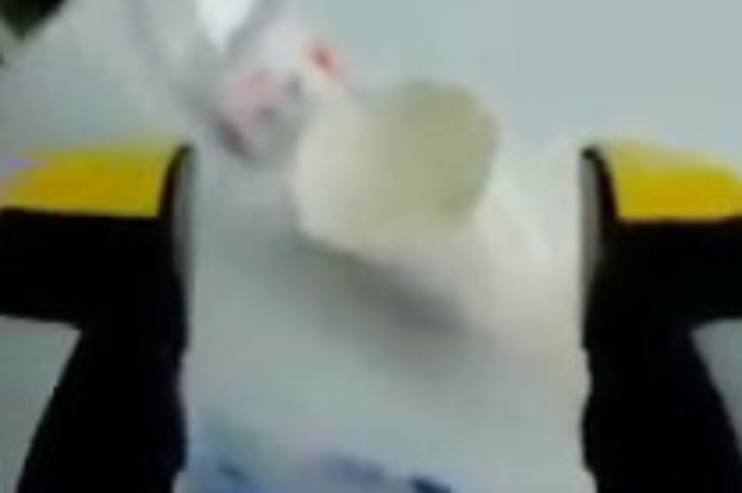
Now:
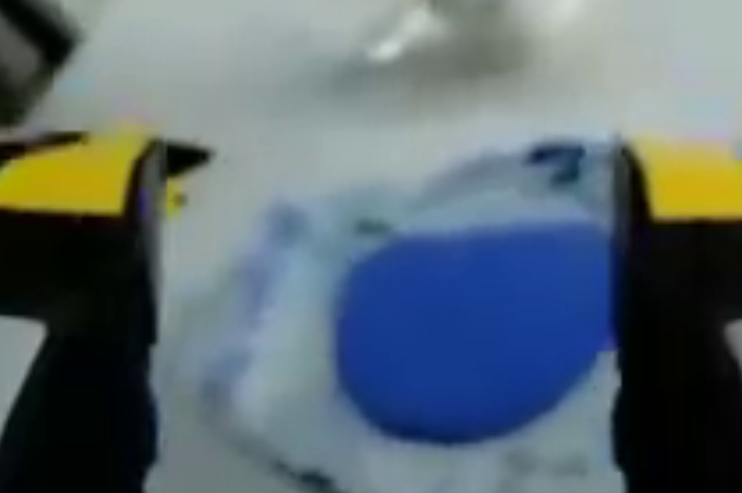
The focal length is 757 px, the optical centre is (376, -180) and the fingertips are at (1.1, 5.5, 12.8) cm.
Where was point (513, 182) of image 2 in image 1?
out of view
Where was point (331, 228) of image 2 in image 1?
[201, 459]
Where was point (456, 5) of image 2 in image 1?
[394, 292]
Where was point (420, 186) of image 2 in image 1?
[295, 461]
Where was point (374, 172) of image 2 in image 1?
[260, 413]
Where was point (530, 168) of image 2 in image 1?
out of view
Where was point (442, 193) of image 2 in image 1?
[315, 478]
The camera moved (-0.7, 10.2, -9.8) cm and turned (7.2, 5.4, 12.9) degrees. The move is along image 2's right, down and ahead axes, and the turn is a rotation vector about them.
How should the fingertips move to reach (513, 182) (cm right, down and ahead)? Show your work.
In image 1: out of view, so can't triangulate
Estimated depth ≈ 23.3 cm
Right of the camera ≈ 4.6 cm
Down from the camera ≈ 12.3 cm
From the fingertips = (right, down, depth) - fingertips = (4.6, 12.3, 23.3) - (1.1, 5.5, 12.8) = (3.5, 6.8, 10.5) cm
Between the fingers? no
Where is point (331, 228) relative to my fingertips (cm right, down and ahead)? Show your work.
In image 1: (201, 459)
Lens distortion: too large to triangulate
Estimated depth ≈ 25.3 cm
Right of the camera ≈ -1.7 cm
Down from the camera ≈ 15.3 cm
From the fingertips = (right, down, depth) - fingertips = (-1.7, 15.3, 25.3) - (1.1, 5.5, 12.8) = (-2.8, 9.8, 12.5) cm
Between the fingers? no
